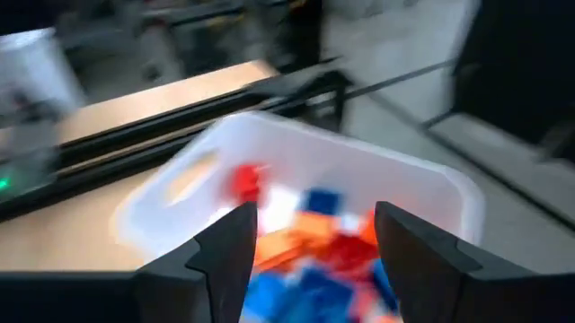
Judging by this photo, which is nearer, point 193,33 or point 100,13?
point 193,33

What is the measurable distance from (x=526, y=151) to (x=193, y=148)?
1.862 metres

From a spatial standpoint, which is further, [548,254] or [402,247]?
[548,254]

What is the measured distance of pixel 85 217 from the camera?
0.960ft

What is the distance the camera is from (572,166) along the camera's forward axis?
1.347m

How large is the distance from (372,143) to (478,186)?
1.829 ft

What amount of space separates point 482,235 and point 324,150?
1255 millimetres

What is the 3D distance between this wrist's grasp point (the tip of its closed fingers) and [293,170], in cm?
16.7

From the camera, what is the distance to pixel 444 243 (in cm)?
7.0

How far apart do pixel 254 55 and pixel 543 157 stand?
6.668 ft

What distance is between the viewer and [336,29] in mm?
2939

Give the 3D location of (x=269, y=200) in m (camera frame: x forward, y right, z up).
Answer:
(0.285, -0.020, -0.037)

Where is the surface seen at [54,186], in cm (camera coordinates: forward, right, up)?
(29.8, -24.4, -2.5)

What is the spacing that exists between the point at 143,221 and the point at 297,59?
2198mm

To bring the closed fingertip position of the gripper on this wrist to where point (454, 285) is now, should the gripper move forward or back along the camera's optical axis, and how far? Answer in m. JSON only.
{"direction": "back", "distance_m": 0.048}

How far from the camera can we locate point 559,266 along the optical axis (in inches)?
42.10

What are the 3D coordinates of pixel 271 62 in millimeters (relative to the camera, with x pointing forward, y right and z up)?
(2180, -130, 759)

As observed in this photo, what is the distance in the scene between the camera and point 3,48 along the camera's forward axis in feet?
1.144

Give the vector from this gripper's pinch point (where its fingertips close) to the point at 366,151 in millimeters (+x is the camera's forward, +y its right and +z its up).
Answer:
(116, 50, 27)

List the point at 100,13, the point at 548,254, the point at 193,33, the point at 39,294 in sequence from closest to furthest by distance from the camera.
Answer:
the point at 39,294 → the point at 548,254 → the point at 193,33 → the point at 100,13

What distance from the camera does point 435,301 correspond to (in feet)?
0.224

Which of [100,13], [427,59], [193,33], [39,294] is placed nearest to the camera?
[39,294]

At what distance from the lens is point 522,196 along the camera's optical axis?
51.58 inches

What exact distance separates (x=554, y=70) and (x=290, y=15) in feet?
4.924

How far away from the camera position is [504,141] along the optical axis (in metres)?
1.589

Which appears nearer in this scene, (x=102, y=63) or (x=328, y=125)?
(x=328, y=125)

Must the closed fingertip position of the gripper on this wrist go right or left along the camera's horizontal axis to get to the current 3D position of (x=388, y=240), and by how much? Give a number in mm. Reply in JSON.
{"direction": "right", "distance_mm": 21}
